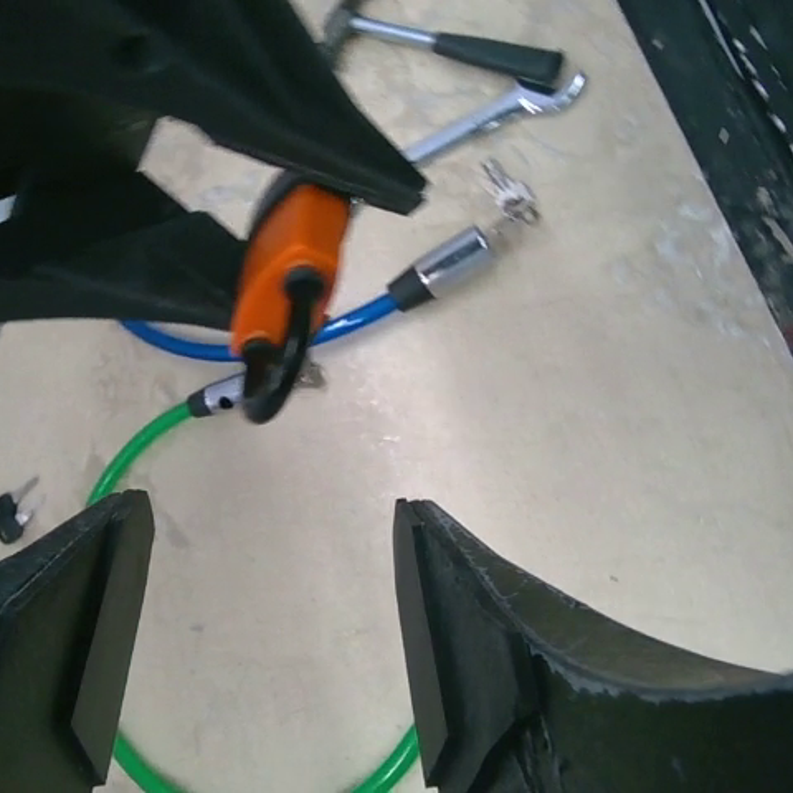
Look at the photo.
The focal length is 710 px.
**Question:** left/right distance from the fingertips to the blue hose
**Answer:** Right 4.9cm

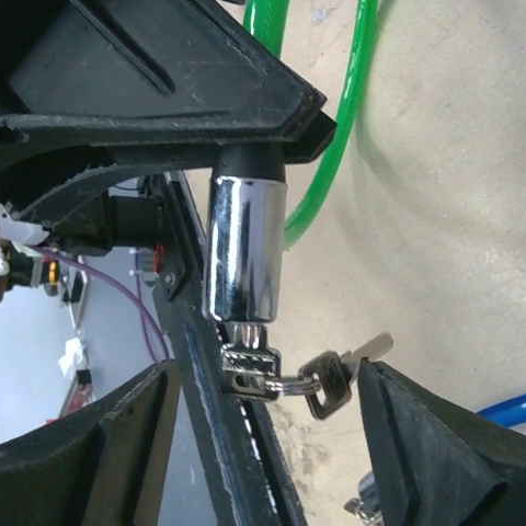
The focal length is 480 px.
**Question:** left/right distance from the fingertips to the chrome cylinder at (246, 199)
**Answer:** Left 0.6cm

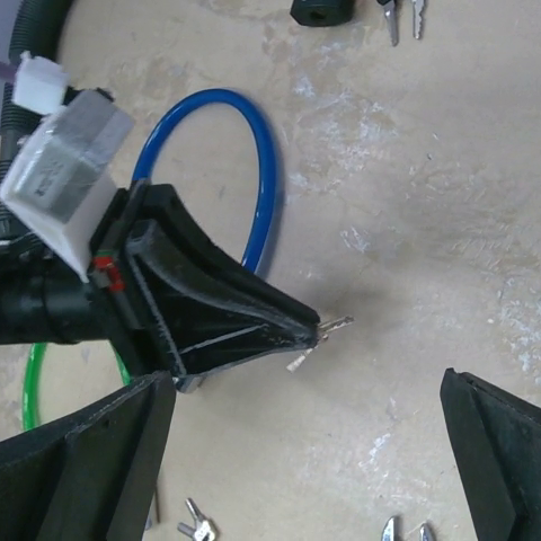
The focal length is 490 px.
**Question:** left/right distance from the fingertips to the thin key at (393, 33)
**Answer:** Right 5.7cm

